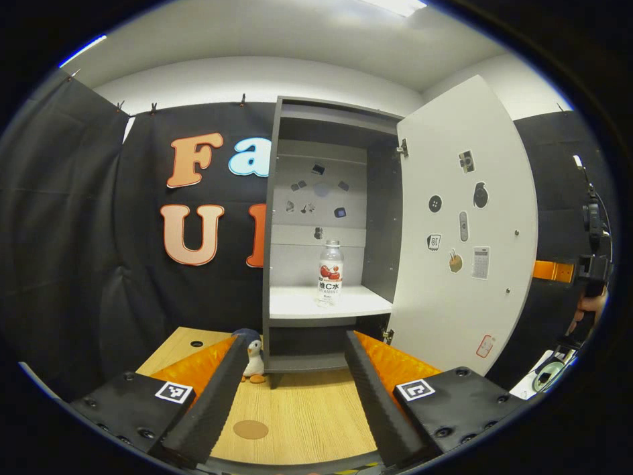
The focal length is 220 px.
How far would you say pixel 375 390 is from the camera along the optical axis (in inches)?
2.87

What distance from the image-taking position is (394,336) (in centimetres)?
51.2

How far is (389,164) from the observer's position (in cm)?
64.9

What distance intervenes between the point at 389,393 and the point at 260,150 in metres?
1.105

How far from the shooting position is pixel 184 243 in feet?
2.828

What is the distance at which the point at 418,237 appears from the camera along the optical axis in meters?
0.491

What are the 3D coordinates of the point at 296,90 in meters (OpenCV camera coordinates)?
(-0.092, -1.066, 1.068)

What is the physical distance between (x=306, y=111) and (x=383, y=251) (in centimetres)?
53.8

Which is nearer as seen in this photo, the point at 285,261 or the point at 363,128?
the point at 363,128

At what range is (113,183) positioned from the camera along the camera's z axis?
2.328ft

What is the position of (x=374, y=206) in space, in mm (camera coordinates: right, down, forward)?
(215, -127, 762)

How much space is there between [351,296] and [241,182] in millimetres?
736

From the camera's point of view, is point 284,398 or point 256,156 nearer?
point 284,398

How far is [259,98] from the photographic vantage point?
38.87 inches

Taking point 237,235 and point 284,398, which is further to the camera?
point 237,235

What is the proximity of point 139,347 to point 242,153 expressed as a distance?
130.0cm

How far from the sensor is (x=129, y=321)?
0.695 meters

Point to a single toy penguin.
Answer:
(253, 362)
